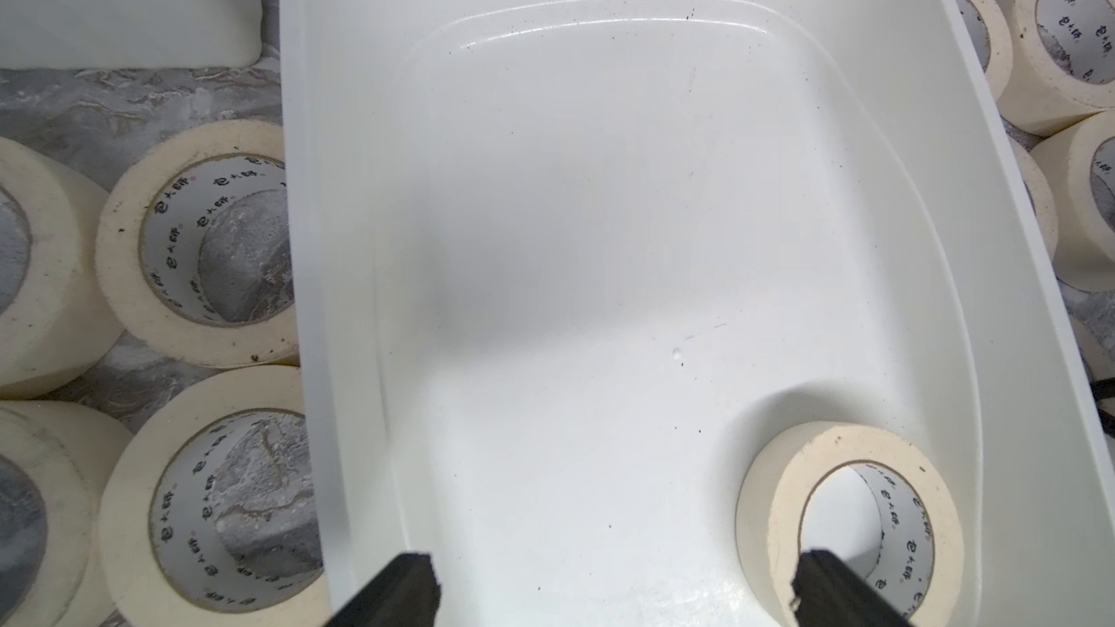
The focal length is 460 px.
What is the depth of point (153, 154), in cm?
21.4
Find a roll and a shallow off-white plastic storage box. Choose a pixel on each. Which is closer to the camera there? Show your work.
Roll: pixel (1071, 17), depth ≈ 35.7 cm
Shallow off-white plastic storage box: pixel (663, 226), depth ≈ 28.7 cm
Comparison: 28.7 < 35.7
Answer: shallow off-white plastic storage box
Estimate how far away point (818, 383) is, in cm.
28.7
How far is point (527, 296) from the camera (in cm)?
26.6
